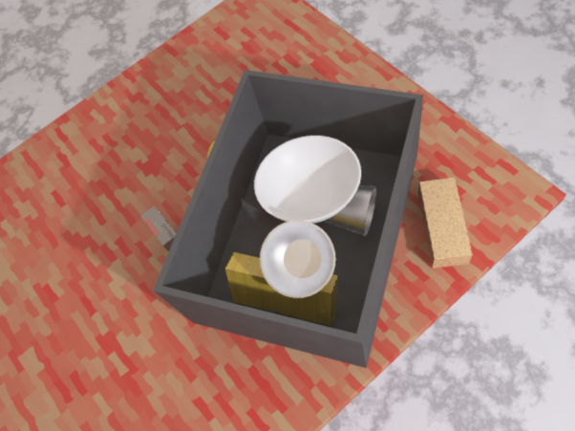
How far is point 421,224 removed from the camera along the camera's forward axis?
0.900 meters

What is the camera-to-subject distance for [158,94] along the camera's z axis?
113.5 cm

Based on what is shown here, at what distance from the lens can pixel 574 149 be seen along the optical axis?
1755 mm

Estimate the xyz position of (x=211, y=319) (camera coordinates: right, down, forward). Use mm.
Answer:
(-117, 161, 812)

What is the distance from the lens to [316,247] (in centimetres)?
78.8

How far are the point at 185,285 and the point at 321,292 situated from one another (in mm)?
210

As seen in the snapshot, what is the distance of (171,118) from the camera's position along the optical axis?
3.602 feet

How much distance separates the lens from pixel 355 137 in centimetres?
95.4

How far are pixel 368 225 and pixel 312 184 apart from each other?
0.123m

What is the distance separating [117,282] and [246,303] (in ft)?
0.824

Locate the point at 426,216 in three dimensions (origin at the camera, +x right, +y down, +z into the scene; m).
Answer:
(0.231, 0.002, 0.861)

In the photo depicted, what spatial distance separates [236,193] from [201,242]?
5.43 inches

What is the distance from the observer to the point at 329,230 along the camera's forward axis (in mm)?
921

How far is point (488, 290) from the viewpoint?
1.589m

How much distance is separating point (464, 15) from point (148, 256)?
1725mm

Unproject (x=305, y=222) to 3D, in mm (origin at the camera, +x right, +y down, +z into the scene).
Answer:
(26, 10, 761)

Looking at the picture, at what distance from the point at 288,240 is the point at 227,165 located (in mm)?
178

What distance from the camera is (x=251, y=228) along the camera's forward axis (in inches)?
37.33
